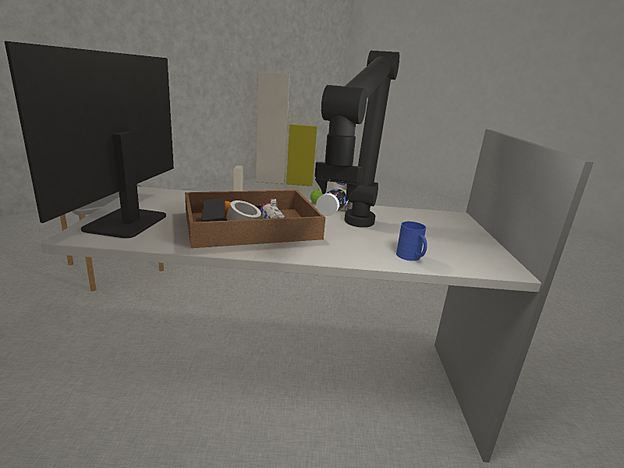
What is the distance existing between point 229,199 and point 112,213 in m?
0.379

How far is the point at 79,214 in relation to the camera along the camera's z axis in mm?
1925

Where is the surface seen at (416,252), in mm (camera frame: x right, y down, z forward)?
(300, 53, 1125)

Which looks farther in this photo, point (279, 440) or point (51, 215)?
point (279, 440)

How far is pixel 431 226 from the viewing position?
1.423 meters

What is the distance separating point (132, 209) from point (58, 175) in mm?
284

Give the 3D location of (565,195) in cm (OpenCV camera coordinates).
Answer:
(64.5, -9.8, 99.3)

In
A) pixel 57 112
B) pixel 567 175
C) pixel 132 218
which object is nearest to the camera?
pixel 57 112

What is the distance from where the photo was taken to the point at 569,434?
1446mm

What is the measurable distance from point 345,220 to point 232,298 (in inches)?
39.84

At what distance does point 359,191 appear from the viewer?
1.328 metres

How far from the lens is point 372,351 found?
5.918ft

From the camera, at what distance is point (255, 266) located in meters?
1.067

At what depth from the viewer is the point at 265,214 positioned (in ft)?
4.093

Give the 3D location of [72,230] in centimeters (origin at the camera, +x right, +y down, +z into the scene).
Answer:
(-70.6, -1.0, 115.2)

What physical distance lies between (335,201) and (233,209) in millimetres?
403

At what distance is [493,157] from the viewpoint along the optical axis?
1.414 metres

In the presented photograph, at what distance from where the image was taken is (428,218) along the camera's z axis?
1503mm

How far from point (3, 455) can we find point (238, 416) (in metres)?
0.716

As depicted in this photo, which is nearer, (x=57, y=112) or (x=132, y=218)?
(x=57, y=112)

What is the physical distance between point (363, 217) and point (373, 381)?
72.6cm

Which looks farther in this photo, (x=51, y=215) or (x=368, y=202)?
(x=368, y=202)

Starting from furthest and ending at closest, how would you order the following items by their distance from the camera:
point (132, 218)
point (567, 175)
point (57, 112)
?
point (132, 218) > point (567, 175) > point (57, 112)
